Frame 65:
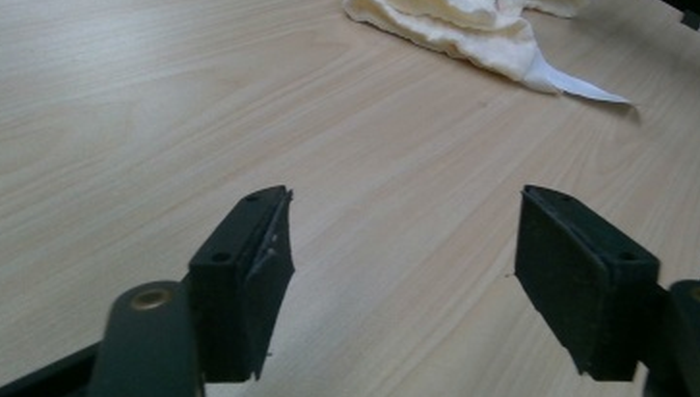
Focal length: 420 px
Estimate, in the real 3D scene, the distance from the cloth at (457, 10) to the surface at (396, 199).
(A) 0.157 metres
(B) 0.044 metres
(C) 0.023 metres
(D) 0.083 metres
(A)
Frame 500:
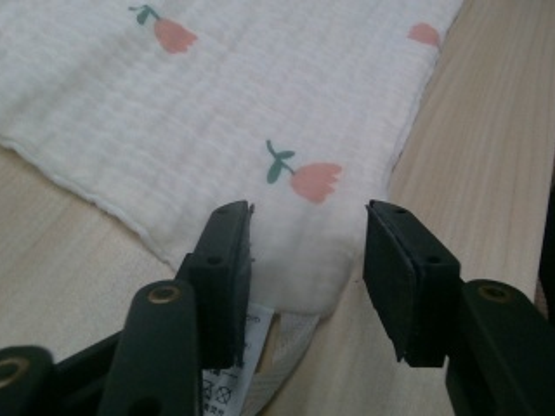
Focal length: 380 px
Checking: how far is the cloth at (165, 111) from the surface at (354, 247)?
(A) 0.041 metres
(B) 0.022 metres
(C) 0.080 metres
(C)
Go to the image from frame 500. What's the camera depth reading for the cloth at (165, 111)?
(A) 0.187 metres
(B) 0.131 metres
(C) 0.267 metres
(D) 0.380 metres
(B)
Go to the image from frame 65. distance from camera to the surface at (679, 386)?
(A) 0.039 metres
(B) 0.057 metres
(B)
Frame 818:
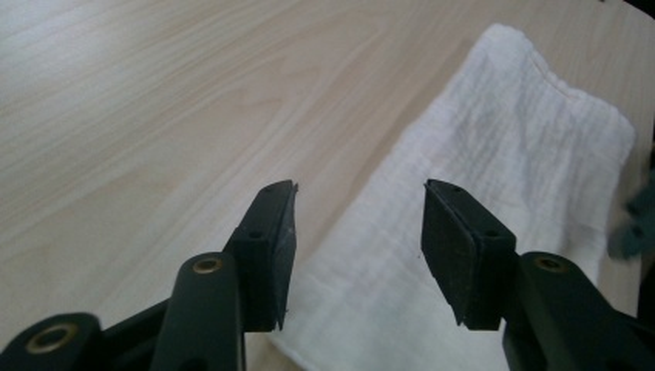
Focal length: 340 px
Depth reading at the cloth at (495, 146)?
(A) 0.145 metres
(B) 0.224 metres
(B)
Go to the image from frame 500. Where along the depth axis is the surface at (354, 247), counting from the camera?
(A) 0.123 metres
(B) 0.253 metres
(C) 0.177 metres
(A)
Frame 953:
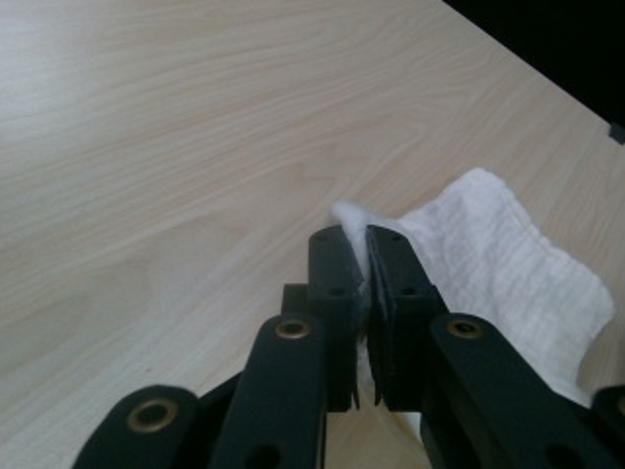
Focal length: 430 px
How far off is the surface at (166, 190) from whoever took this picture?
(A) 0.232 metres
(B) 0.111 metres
(A)
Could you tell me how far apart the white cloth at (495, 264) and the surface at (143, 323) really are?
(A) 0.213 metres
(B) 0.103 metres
(A)
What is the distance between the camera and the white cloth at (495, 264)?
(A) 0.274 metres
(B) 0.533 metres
(A)
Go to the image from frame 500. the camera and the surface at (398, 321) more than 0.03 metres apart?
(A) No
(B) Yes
(B)
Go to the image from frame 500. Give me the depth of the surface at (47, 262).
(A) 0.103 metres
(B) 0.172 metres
(A)
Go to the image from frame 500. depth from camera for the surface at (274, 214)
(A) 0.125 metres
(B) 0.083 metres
(A)
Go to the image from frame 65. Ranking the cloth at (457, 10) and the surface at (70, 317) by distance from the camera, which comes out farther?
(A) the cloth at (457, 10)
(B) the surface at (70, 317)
(A)
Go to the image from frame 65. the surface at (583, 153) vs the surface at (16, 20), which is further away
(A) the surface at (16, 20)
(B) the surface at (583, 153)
(B)
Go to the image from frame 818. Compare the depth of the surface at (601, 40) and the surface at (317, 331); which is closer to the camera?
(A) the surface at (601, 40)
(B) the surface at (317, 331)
(B)
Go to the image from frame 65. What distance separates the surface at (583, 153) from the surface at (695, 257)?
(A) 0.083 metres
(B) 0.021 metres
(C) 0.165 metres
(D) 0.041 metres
(A)
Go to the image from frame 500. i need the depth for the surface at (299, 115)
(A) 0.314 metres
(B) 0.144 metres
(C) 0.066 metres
(B)
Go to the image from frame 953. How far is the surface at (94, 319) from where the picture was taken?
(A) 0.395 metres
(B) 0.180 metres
(B)
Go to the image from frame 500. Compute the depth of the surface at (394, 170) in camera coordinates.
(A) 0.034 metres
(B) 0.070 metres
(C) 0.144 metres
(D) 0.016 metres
(C)
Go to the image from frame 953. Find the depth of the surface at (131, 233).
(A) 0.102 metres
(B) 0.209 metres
(B)
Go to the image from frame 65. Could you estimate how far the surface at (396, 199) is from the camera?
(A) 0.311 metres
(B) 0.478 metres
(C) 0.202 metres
(C)
